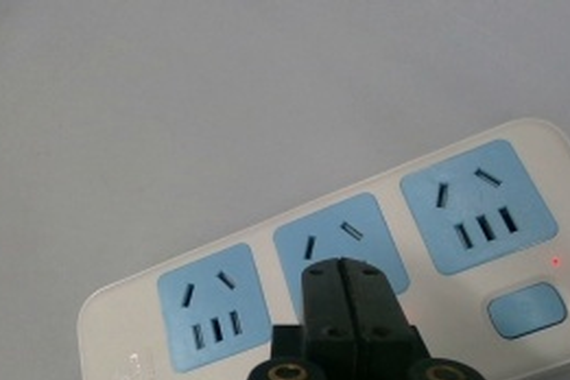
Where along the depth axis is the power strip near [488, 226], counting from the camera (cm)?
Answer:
13.0cm
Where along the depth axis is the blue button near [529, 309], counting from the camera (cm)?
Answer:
12.1cm
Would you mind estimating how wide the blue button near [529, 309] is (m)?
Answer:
0.010m
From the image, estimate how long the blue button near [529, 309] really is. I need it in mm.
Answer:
17mm
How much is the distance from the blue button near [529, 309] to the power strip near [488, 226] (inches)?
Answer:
1.0in
